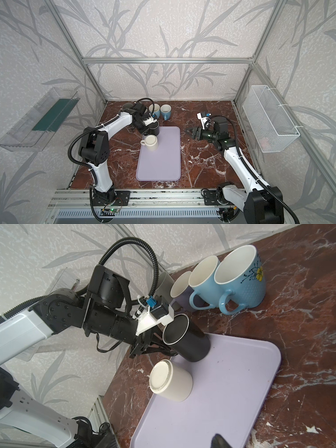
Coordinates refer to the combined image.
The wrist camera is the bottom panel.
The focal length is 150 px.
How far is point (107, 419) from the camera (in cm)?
63.9
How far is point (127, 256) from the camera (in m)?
0.751
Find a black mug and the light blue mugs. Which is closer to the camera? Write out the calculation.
Black mug: pixel (193, 345), depth ≈ 35.5 cm
Light blue mugs: pixel (241, 287), depth ≈ 29.3 cm
Depths: 29.3 < 35.5
Closer to the camera: light blue mugs
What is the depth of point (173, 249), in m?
0.674
